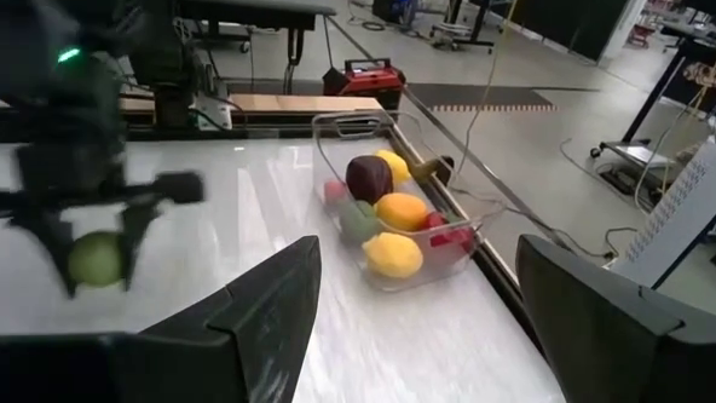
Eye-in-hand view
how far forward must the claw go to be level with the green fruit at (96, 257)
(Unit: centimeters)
Approx. 19.1 centimeters.
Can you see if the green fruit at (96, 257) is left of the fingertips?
Yep.
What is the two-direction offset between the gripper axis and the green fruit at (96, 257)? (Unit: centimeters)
25.2 centimeters left, 11.4 centimeters down.
